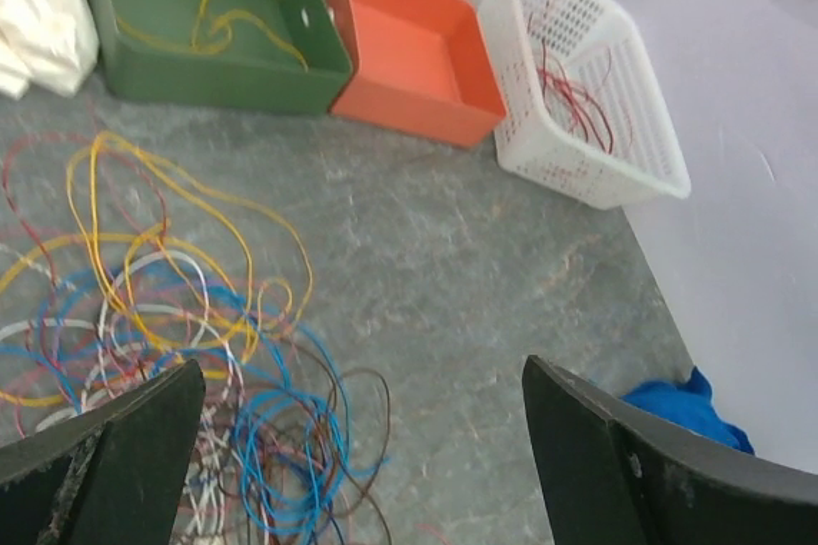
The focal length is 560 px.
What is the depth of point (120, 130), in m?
0.43
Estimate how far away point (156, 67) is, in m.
0.42
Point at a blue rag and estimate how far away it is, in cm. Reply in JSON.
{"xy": [682, 404], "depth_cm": 60.1}
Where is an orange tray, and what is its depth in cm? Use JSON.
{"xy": [432, 59], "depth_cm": 68.8}
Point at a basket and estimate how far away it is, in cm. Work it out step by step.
Location: (146, 2)
Endpoints: (100, 37), (339, 37)
Size in pixels = 339 - 100 = 239 px
Physical size ≈ 20.4 cm
Distance from the camera = focal length * physical size / size in pixels = 560 * 20.4 / 239 = 47.8 cm
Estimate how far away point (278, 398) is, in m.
0.41
